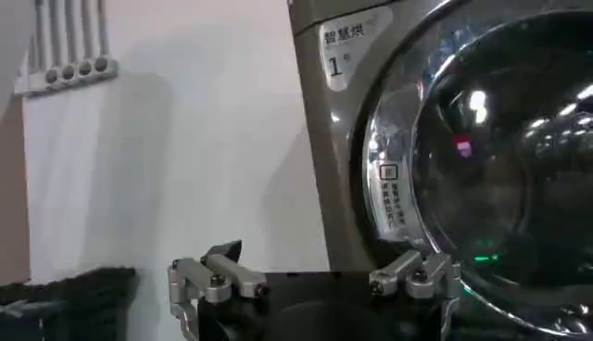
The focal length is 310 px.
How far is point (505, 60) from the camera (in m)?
0.464
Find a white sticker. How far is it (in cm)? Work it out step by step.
Position in the image: (348, 33)
Endpoints: (323, 24), (366, 53)
Span in the image = √((366 − 323)² + (53 − 24)²) = 52 px
True span ≈ 9.0 cm
Distance from the camera = focal length × true span ÷ span in the image = 310 × 9.0 ÷ 52 = 53.7 cm
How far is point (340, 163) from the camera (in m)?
0.498
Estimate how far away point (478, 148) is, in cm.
47.9
